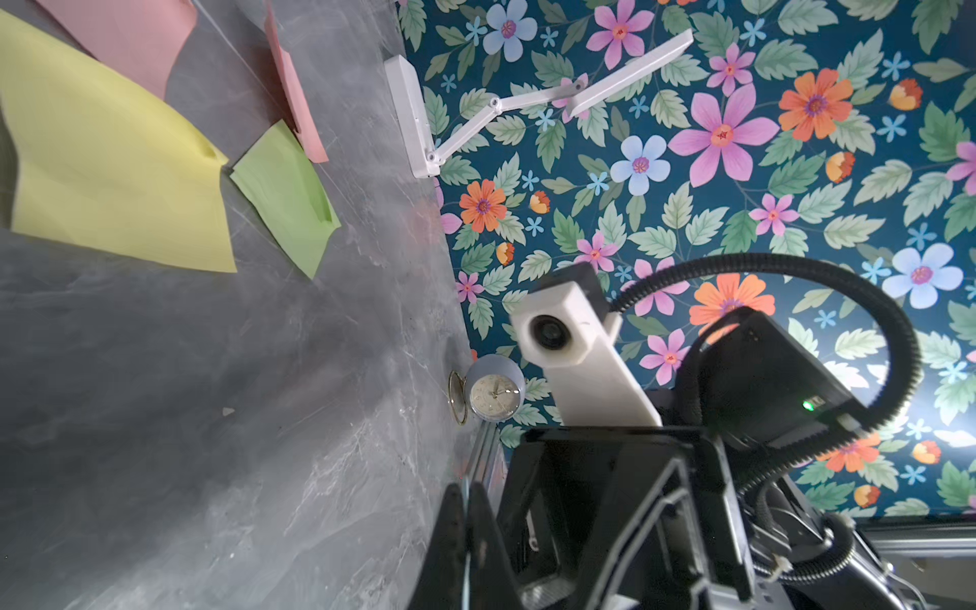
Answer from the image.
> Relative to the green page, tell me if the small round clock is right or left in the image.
right
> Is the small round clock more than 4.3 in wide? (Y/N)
N
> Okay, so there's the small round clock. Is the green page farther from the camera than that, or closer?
closer
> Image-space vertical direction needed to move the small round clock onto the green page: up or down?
up
